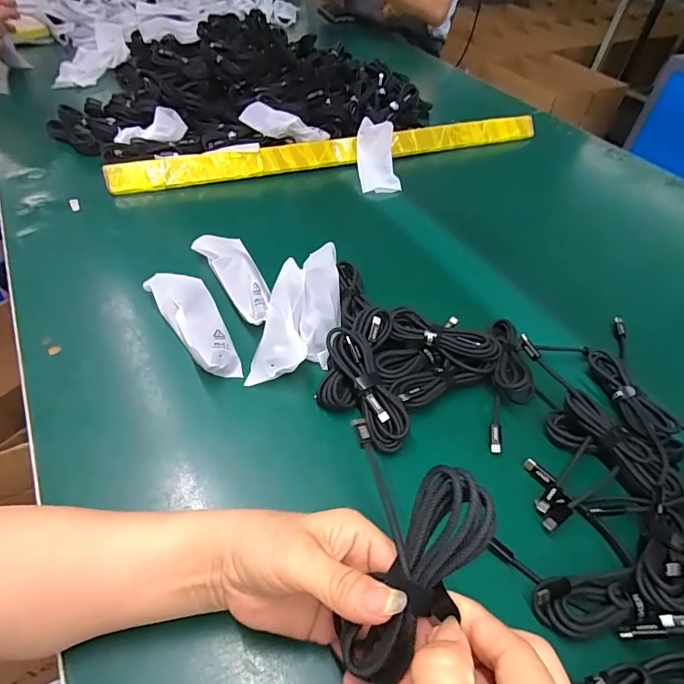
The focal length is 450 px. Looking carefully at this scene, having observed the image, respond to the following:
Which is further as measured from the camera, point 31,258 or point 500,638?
point 31,258

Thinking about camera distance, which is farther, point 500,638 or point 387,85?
point 387,85

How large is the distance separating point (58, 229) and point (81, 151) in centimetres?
22.2

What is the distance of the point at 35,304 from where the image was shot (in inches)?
18.36

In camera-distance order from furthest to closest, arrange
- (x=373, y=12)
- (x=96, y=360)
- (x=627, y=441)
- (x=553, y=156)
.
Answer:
(x=373, y=12)
(x=553, y=156)
(x=96, y=360)
(x=627, y=441)

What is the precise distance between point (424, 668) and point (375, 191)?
0.628 metres

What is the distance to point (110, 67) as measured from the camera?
931 millimetres

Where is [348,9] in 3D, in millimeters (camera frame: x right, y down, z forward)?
(20, -992, 1332)

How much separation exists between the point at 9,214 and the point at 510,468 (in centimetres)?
67.2

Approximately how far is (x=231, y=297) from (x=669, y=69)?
2318mm

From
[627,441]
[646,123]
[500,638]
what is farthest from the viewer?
[646,123]

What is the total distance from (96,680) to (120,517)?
90 millimetres

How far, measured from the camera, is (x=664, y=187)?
0.753 meters

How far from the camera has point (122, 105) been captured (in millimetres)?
750

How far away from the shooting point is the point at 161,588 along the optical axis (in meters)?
0.252

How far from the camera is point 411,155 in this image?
0.782m

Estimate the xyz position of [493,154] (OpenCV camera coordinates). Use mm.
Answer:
(279, -345, 823)

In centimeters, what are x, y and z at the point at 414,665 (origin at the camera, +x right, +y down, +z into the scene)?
(2.7, 12.2, 16.8)

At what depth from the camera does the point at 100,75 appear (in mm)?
908

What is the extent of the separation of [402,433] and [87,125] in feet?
2.337

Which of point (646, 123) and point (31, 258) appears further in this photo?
point (646, 123)

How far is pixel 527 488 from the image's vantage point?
367 millimetres

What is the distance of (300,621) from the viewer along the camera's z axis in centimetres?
25.1
